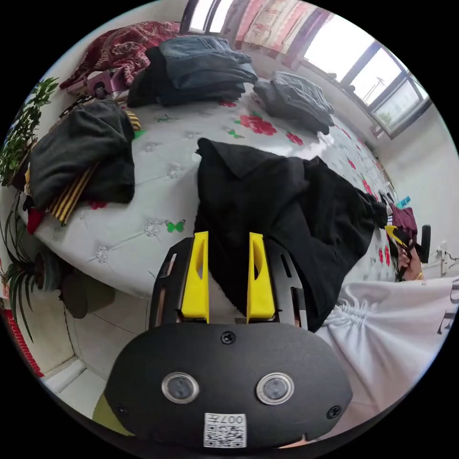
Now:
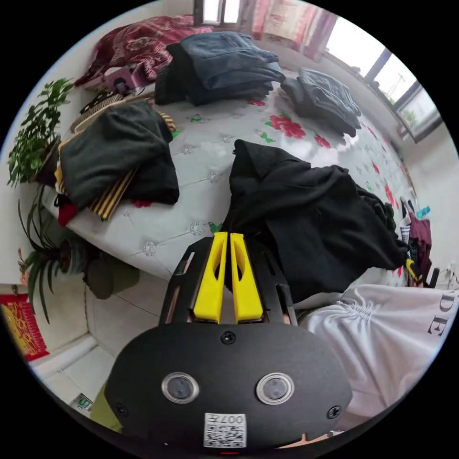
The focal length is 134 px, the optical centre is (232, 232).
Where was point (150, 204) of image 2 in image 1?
[106, 205]
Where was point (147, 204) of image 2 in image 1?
[102, 205]
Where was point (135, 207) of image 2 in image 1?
[91, 209]
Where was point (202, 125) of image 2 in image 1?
[169, 124]
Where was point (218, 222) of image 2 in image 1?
[177, 220]
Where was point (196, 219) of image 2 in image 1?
[151, 218]
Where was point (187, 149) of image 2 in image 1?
[149, 147]
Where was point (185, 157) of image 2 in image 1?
[147, 154]
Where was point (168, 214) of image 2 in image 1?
[121, 214]
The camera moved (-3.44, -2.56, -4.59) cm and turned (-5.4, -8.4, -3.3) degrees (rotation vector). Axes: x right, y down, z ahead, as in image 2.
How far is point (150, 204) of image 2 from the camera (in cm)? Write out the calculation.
Match in image 1: (106, 205)
Lens distortion: too large to triangulate
Depth ≈ 27.2 cm
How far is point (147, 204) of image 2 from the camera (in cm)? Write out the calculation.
Match in image 1: (102, 205)
Lens distortion: too large to triangulate
Depth ≈ 27.0 cm
